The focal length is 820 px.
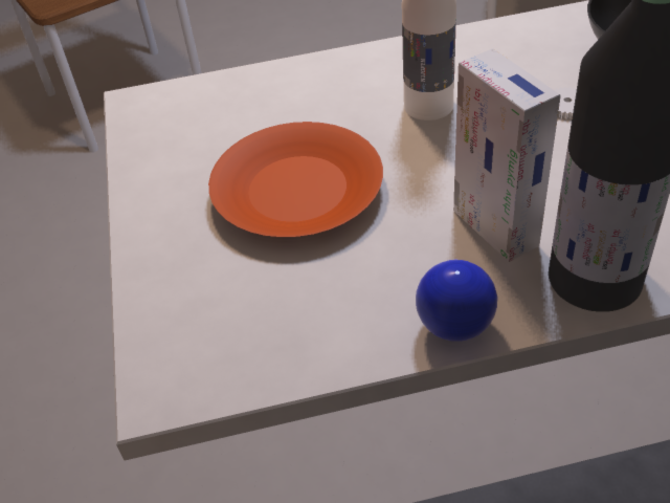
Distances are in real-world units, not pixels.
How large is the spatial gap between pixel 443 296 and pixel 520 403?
115.1cm

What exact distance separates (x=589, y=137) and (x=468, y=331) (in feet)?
0.627

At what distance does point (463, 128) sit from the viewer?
779 millimetres

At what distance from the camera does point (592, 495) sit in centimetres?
19.7

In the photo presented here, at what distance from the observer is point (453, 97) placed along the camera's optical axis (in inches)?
39.67

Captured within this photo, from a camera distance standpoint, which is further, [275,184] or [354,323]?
[275,184]

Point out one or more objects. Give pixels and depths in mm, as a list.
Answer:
- plate (295, 179): 918 mm
- box (503, 151): 736 mm
- ball (456, 300): 699 mm

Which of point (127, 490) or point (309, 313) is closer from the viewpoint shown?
point (309, 313)

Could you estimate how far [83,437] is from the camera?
180.1 centimetres

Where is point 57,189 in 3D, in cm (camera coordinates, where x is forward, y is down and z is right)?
(240.3, -18.2, -81.0)

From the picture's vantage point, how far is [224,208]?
0.871 metres

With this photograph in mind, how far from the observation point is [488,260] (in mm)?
815

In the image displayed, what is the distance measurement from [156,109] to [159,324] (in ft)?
1.170

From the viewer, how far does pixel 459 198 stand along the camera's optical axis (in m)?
0.845

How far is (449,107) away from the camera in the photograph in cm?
98.0

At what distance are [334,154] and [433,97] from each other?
0.445 ft

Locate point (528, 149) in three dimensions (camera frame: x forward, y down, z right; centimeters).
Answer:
(71.5, -8.9, 16.8)

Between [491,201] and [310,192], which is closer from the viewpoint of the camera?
[491,201]
